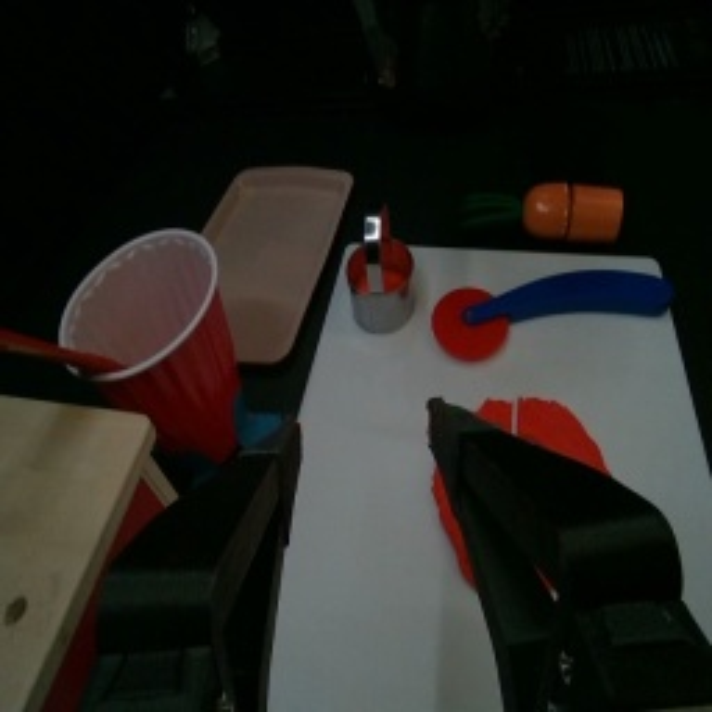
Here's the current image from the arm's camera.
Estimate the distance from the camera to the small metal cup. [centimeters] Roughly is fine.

30 centimetres

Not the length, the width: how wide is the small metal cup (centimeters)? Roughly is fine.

5 centimetres

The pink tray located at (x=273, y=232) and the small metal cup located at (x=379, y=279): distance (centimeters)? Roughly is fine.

15 centimetres

